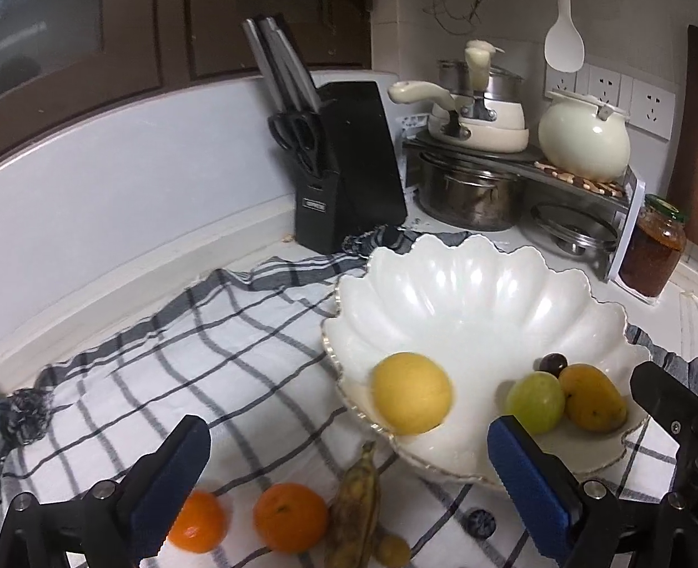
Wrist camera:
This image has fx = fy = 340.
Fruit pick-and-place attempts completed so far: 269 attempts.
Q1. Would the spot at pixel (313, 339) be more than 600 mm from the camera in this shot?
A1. no

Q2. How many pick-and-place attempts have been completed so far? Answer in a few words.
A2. 269 attempts

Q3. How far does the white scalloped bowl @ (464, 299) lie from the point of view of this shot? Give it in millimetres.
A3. about 355 mm

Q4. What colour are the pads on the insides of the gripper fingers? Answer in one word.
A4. Blue

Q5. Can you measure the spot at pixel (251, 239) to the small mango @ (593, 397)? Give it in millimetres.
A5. about 454 mm

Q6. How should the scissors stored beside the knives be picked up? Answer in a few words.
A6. By the handles, blades pointing down

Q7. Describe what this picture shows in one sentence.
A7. A robot gripper's view of a kitchen counter with fruit on a checked cloth and in a fluted dish, with knives, pots and a jar behind.

